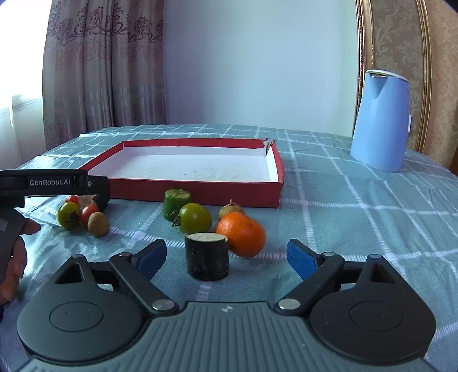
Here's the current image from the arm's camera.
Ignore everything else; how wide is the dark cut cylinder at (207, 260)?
1.3 in
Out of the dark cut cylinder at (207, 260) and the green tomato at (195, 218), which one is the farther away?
the green tomato
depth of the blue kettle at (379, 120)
14.4 in
